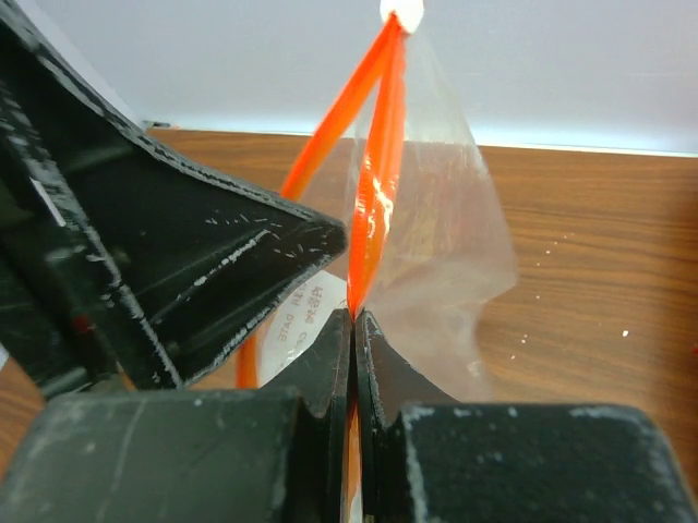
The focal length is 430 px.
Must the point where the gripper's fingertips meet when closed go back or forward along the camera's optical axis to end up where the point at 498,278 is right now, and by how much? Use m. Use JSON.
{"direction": "forward", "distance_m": 0.317}

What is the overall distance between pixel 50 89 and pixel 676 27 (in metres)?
0.496

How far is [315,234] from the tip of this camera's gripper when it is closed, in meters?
0.033

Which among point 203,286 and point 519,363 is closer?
point 203,286

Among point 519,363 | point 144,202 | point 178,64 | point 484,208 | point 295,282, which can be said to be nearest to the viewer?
point 144,202

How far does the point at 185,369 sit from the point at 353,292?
0.055 m

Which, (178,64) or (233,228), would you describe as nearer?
(233,228)

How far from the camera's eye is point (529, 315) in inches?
17.44

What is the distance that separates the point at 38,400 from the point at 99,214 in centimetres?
59.1

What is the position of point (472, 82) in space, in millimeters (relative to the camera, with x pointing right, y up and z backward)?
(135, 219, -501)

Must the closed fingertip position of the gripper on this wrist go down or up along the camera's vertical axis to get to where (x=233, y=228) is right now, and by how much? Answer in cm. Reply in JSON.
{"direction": "up", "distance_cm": 3.0}

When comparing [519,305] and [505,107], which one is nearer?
[519,305]

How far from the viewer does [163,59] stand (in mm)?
615

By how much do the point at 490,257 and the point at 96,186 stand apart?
0.432m

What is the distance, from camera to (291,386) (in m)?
0.083

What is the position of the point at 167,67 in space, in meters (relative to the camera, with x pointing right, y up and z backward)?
(-0.280, 0.297, -0.626)

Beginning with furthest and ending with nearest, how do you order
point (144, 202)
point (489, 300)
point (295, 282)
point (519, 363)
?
1. point (489, 300)
2. point (519, 363)
3. point (295, 282)
4. point (144, 202)

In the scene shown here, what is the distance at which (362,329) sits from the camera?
4.81 inches

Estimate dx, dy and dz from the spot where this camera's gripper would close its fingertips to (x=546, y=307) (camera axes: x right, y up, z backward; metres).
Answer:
(0.197, -0.023, -0.293)

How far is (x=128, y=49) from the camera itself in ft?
2.024

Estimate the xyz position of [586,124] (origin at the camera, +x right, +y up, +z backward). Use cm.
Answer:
(27.3, 17.2, -50.8)

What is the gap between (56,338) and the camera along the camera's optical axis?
0.101 m

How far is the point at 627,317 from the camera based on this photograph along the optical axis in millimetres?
418

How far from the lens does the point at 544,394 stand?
406 mm

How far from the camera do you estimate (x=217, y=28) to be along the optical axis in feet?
1.757

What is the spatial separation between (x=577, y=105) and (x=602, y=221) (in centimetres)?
13.9

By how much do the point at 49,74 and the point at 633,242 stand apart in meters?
0.508
